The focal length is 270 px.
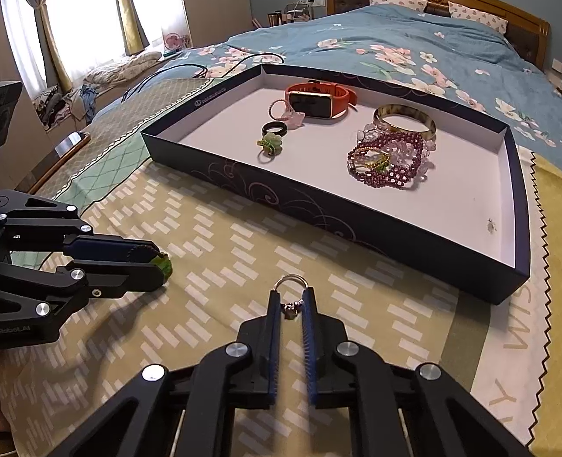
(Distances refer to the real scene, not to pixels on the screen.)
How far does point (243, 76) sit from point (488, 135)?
0.925 ft

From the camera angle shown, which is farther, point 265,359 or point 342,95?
point 342,95

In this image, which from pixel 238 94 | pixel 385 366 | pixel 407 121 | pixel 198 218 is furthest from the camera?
pixel 238 94

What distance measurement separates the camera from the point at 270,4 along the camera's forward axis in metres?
2.021

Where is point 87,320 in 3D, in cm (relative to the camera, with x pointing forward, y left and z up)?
(13.0, 12.4, -5.7)

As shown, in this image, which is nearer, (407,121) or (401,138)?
(401,138)

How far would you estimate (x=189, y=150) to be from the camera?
179mm

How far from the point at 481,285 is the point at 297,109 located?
0.215 meters

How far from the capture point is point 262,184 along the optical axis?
15.9cm

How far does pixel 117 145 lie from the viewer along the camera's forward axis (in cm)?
27.2

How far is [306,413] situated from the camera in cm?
9.5

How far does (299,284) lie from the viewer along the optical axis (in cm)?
13.7

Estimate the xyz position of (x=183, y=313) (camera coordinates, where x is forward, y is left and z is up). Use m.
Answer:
(0.132, 0.052, -0.045)

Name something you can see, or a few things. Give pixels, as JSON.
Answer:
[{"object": "silver ring", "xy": [292, 282]}]

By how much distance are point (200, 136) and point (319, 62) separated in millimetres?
413

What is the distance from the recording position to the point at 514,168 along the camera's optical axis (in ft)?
0.481

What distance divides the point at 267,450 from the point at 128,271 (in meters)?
0.111

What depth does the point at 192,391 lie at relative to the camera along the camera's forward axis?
0.060m
